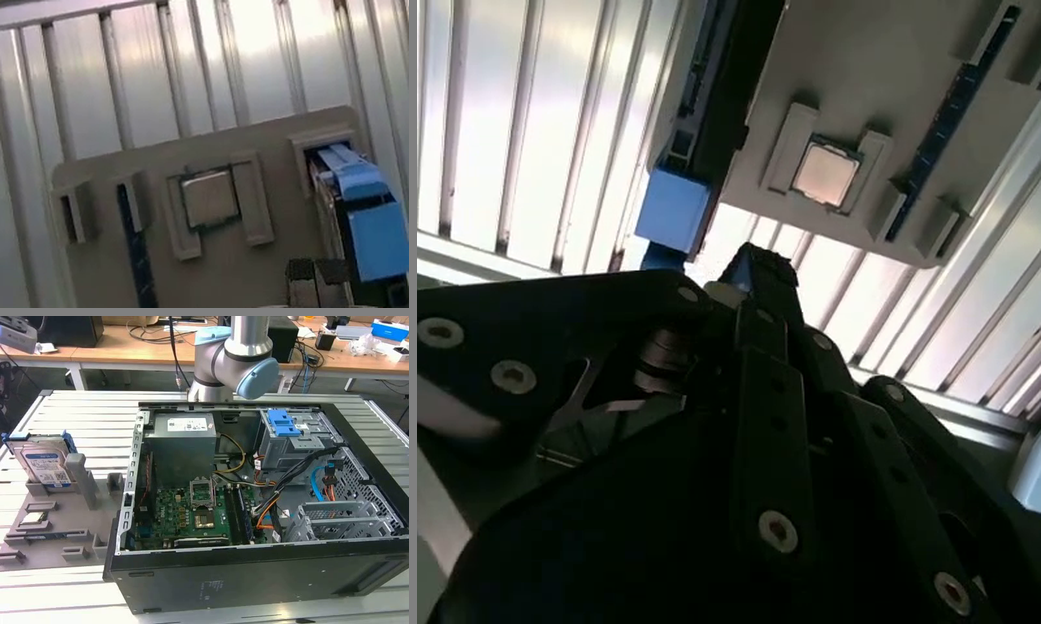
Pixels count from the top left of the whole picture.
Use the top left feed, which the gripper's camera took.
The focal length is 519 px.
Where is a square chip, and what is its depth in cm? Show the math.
Position in the image: (207, 197)
Edges: (204, 172), (215, 225)
Apparent size = √((215 − 204)² + (225 − 172)²) = 54 px
Physical size ≈ 3.4 cm
Depth = focal length × physical size ÷ apparent size = 519 × 3.4 ÷ 54 = 32.7 cm
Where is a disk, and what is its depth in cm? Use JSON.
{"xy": [368, 222], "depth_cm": 19.2}
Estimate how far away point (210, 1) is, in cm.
35.4
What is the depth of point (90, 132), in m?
0.351
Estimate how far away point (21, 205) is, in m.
0.349
